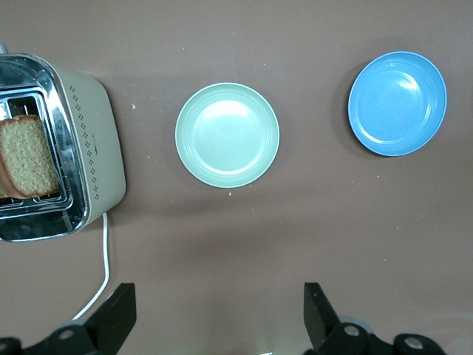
Splitting the photo down the middle, which half would be wrong to throw away if the toaster is needed, left or right? Left
If the gripper moved a little to the left in this view, would it get closer to the toaster? Yes
